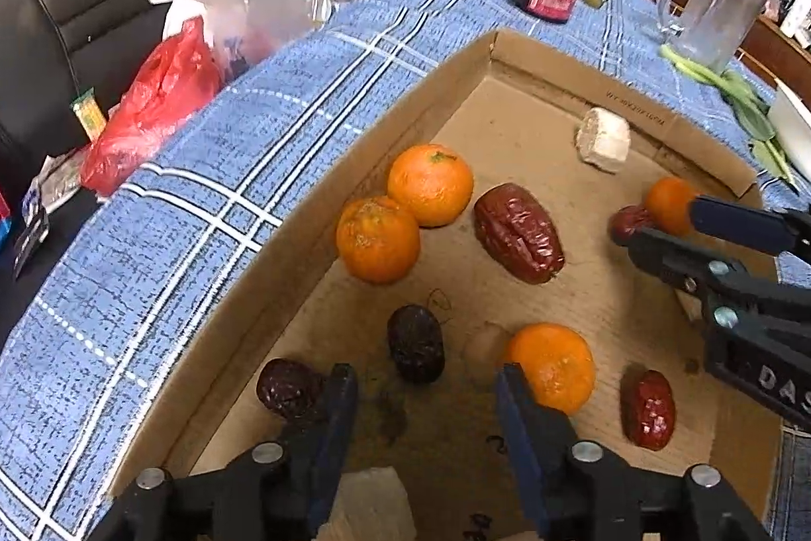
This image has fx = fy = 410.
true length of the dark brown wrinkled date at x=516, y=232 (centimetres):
4.3
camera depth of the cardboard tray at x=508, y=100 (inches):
9.4
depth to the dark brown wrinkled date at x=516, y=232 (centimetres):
15.6
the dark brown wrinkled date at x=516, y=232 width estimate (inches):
1.1
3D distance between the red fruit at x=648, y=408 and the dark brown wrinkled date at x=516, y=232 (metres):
0.086
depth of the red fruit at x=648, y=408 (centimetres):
13.0
